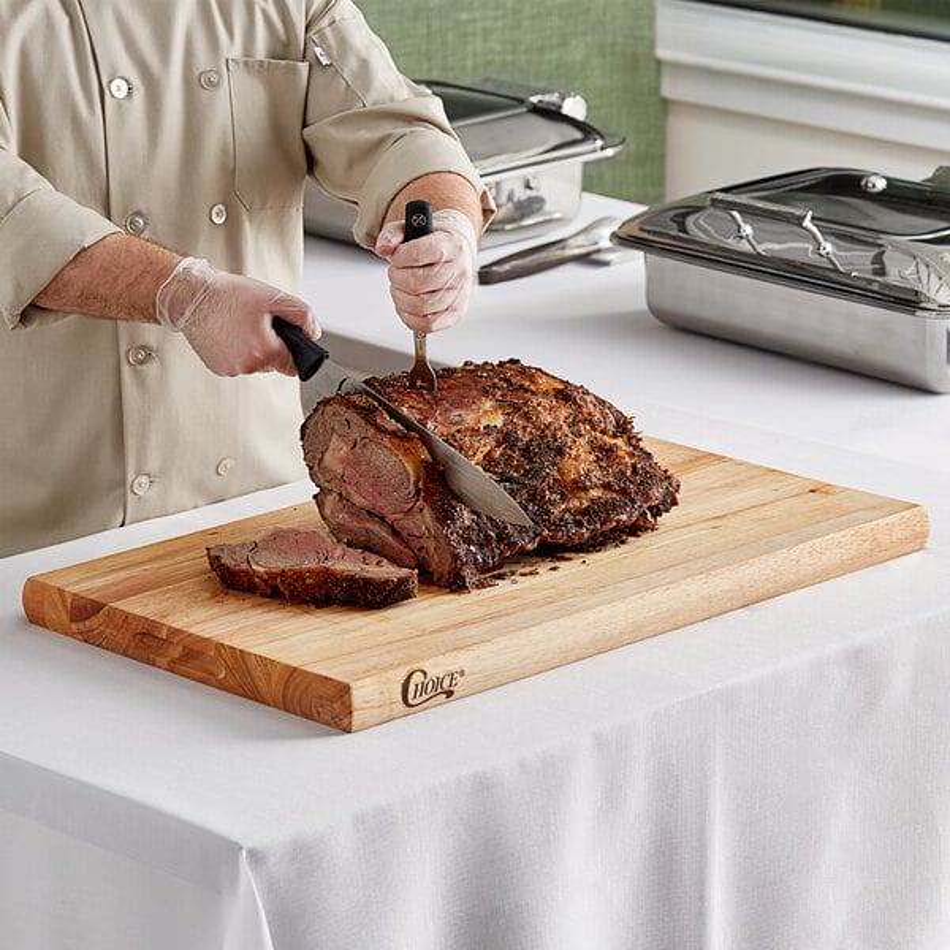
For the roast beef at [507, 442], is its width over 40cm?
[a] Yes
[b] No
Answer: b
The stainless steel chafing dish at [504, 159] to the roast beef at [507, 442], how far?
[a] 48cm
[b] 492cm
[c] 226cm
[d] 104cm
Answer: d
how far away is the carving knife from the camera in this shot
[a] 303cm
[b] 213cm
[c] 430cm
Answer: b
Camera distance of the roast beef at [507, 442]?
[a] 219cm
[b] 156cm
Answer: a
